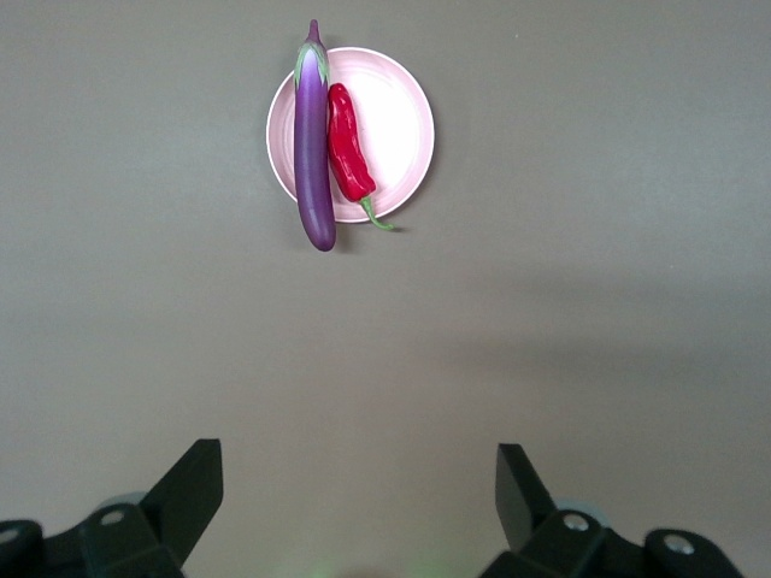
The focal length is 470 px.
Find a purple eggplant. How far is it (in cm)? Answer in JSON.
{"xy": [311, 71], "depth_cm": 49.7}
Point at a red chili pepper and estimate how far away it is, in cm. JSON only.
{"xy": [349, 165], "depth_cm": 53.4}
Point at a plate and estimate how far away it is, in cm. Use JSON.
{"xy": [394, 119], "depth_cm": 55.7}
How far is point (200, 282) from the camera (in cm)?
61.3
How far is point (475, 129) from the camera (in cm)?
56.0
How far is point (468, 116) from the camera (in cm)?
55.8
